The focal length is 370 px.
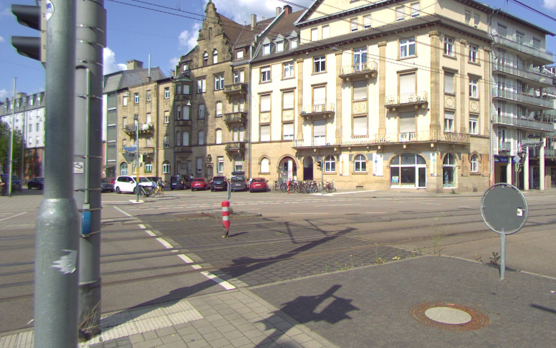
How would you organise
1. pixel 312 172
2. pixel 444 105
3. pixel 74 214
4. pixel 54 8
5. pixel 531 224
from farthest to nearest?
pixel 312 172 > pixel 444 105 > pixel 531 224 > pixel 74 214 > pixel 54 8

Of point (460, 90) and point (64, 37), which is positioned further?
point (460, 90)

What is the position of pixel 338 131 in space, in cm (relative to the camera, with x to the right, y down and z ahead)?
(651, -433, 3884)

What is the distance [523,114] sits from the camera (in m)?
40.1

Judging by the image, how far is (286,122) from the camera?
43877 millimetres

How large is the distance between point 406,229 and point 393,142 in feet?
91.1

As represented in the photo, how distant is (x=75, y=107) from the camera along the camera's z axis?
335 cm

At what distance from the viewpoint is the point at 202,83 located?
52.6m

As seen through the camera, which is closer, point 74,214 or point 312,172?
point 74,214

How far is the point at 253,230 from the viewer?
9543 millimetres

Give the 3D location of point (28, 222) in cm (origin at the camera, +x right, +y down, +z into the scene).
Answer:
(-710, 132, 1128)

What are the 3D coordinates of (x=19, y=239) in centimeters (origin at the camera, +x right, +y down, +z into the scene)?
(-555, 136, 853)

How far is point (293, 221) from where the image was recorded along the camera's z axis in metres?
11.2

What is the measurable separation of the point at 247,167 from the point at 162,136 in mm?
18044

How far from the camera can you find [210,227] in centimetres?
999

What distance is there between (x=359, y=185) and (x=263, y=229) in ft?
97.2

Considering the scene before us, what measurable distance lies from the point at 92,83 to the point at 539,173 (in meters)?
52.6

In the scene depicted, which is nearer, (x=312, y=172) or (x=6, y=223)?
(x=6, y=223)

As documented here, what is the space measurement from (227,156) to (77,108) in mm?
46357

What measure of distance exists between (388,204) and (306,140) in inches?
983

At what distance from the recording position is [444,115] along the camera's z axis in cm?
3440

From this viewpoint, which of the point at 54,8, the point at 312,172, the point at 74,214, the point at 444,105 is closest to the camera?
the point at 54,8

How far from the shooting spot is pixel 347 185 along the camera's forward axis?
3867 cm
